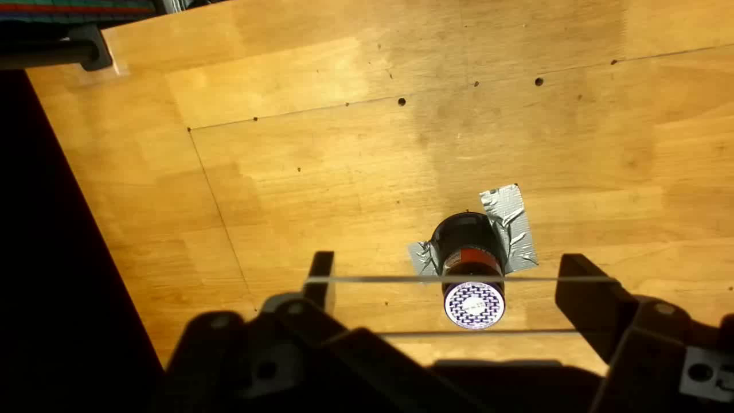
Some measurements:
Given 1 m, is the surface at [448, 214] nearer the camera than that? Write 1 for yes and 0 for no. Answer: 1
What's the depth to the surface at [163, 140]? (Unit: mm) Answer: 605 mm
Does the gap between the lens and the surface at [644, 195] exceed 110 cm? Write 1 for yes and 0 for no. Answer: 0
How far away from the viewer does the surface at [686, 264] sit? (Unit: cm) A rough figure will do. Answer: 54 cm
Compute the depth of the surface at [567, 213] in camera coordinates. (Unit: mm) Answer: 539 mm
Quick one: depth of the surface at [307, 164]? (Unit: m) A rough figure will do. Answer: 0.58 m
